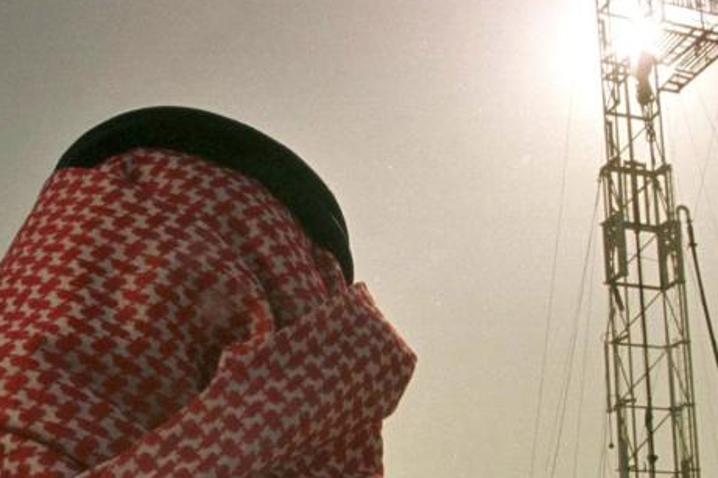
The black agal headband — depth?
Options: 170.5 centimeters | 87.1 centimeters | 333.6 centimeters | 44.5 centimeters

87.1 centimeters

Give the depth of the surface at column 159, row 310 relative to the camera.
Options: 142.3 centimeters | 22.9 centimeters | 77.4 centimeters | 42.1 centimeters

77.4 centimeters

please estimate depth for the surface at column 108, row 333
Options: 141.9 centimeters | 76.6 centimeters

76.6 centimeters

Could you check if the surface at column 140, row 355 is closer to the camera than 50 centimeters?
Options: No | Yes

No

